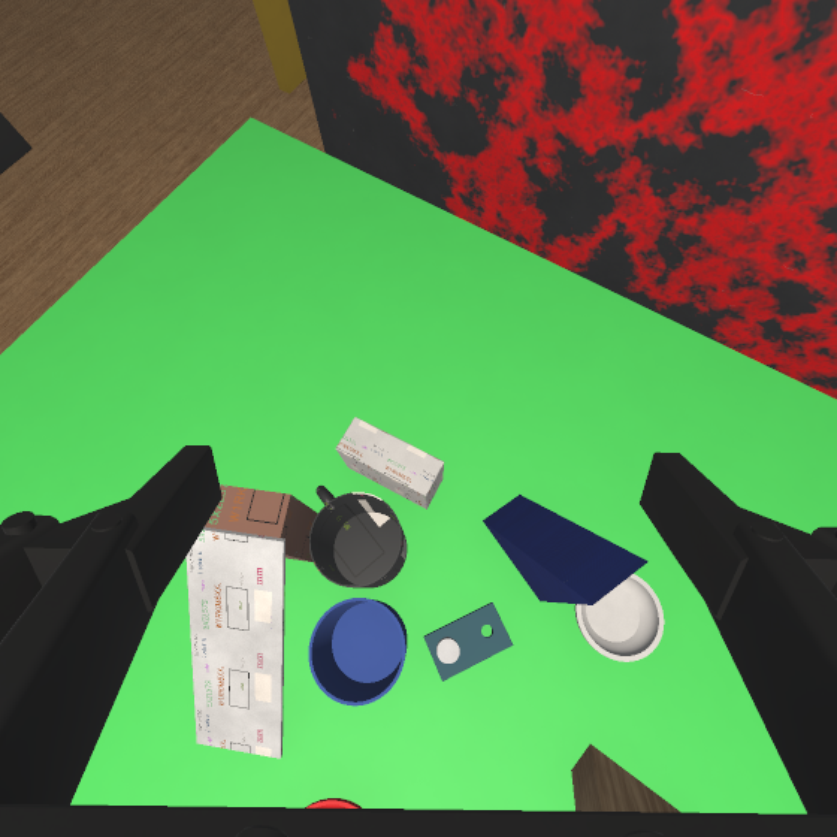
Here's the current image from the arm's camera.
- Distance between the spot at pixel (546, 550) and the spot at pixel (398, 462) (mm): 160mm
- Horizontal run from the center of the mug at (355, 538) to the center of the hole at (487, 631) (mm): 147mm
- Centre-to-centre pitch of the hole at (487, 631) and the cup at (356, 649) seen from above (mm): 121mm
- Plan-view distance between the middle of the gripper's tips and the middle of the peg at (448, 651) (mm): 79mm
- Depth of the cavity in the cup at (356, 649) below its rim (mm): 76mm
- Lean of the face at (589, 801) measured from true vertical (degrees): 0°
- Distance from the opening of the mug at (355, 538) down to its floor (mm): 101mm
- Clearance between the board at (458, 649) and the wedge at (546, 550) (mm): 42mm
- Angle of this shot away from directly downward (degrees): 21°
